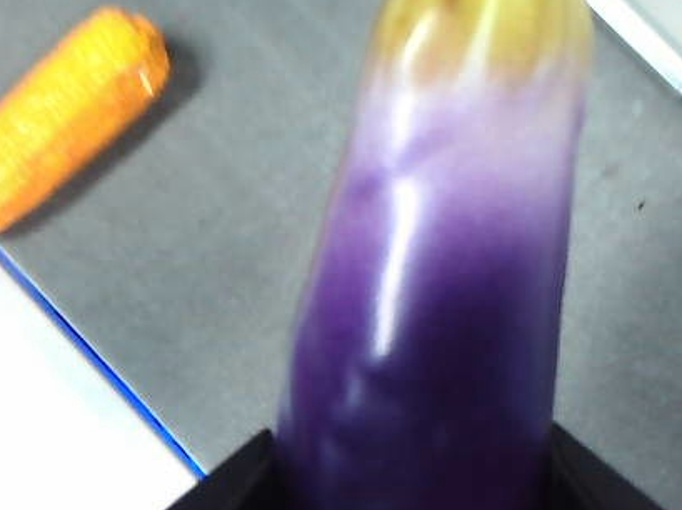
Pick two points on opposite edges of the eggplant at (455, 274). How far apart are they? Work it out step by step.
Physical size ≈ 3.5 cm
Edges: (313, 265), (563, 281)
Apparent size = √((563 − 313)² + (281 − 265)²) = 251 px
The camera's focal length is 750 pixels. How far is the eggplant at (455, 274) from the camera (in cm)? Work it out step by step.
Depth = focal length × physical size ÷ apparent size = 750 × 3.5 ÷ 251 = 10.5 cm
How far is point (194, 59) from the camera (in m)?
0.41
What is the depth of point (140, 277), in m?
0.38
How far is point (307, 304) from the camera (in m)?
0.11
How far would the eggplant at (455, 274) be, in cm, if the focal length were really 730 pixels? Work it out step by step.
Depth = focal length × physical size ÷ apparent size = 730 × 3.5 ÷ 251 = 10.2 cm
